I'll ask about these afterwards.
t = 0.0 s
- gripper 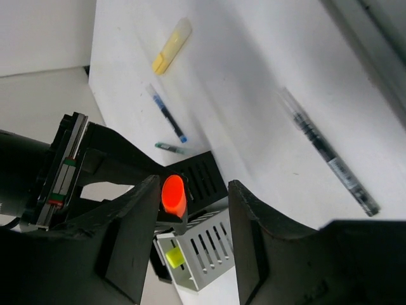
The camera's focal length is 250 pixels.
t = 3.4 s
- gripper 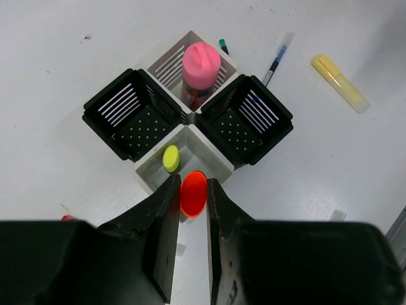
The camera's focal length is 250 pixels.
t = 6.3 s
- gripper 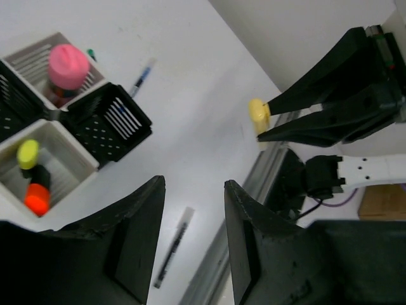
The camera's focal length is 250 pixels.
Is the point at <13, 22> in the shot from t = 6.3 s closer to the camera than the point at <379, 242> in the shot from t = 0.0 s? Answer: No
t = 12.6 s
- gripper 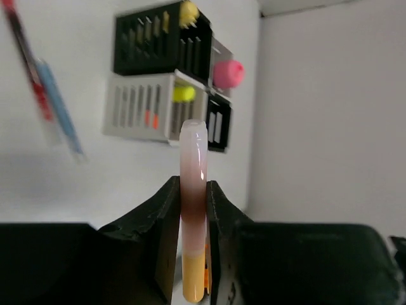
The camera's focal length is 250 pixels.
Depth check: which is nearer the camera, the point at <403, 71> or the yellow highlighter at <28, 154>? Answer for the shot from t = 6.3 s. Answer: The point at <403, 71>
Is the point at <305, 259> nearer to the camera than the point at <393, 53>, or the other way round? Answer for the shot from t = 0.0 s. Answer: The point at <305, 259>
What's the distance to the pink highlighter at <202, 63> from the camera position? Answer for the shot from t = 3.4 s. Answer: 25.9 cm
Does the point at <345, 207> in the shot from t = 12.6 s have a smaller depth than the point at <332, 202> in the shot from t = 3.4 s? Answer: No
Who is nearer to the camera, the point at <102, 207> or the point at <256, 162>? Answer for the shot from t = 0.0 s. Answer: The point at <102, 207>
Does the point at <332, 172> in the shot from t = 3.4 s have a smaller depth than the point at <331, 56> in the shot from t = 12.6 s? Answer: Yes
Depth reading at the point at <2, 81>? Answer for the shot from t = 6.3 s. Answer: 27.8 cm
